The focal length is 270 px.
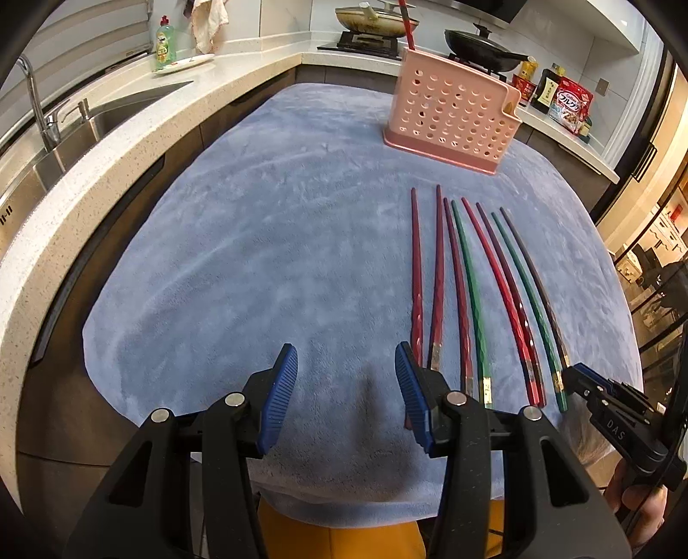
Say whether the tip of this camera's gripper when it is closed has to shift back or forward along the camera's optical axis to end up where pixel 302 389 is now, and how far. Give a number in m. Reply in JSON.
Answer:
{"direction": "forward", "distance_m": 0.022}

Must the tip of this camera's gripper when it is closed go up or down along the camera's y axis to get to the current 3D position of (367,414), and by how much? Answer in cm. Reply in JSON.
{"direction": "down", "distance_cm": 4.9}

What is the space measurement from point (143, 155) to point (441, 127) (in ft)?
1.24

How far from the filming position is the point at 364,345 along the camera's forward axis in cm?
17.5

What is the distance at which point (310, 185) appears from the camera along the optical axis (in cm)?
25.9

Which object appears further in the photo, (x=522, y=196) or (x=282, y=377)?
(x=522, y=196)

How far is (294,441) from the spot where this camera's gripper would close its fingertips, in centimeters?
6.9

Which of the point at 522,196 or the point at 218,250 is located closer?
the point at 218,250

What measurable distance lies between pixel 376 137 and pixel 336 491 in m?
0.40

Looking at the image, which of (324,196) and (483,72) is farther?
(483,72)

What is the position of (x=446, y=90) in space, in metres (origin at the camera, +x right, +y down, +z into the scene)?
(0.128, -0.237, 0.253)

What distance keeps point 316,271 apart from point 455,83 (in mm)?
287

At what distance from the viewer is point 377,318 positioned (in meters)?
0.19

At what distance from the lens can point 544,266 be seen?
25.0 centimetres

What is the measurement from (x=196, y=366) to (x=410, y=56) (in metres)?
0.38

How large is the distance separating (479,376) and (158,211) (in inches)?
12.94

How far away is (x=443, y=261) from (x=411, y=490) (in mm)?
186

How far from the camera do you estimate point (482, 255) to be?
24.0 centimetres

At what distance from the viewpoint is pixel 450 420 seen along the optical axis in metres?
0.07

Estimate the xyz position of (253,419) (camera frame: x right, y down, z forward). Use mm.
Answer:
(-28, 43, 70)

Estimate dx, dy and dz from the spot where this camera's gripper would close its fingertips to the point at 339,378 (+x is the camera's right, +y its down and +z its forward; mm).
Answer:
(-3, 28, 29)

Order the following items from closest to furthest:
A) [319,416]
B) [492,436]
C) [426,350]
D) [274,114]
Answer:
[492,436] < [319,416] < [426,350] < [274,114]

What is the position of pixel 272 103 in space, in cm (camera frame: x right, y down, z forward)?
(-13.3, -32.2, 39.4)

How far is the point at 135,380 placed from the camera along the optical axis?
0.436 feet

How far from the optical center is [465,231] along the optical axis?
256 mm

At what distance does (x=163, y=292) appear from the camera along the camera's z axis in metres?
0.17

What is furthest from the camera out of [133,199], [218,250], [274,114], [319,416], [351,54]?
[351,54]
